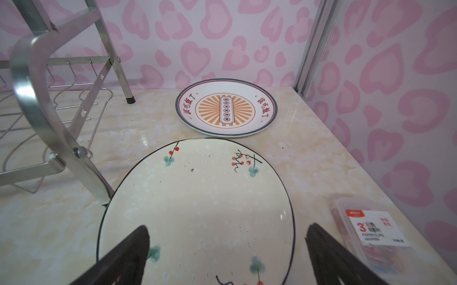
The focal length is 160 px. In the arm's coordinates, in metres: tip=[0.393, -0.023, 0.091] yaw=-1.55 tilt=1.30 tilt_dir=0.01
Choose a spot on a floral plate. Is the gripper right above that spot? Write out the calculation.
Floral plate: pixel (197, 197)
Where the gripper would land: (223, 269)
Offset right in the image ≈ -0.033 m
Offset up in the image ≈ 0.071 m
Image right, in the arm's axes = (cos(yaw), sin(yaw)) = (cos(-1.55), sin(-1.55)) = (0.021, -1.000)
Image up, in the arm's axes = (-sin(yaw), cos(yaw)) = (1.000, 0.021)
Move = offset right × image right + offset up × image up = -0.033 × (0.021, -1.000) + 0.071 × (1.000, 0.021) = (0.070, 0.034) m
Goal = tip + move = (0.393, -0.023) + (0.070, 0.034) = (0.463, 0.011) m
Distance to move = √(0.070² + 0.034²) = 0.078 m
Lined up (within 0.02 m)? 0.078 ≥ 0.02, so no
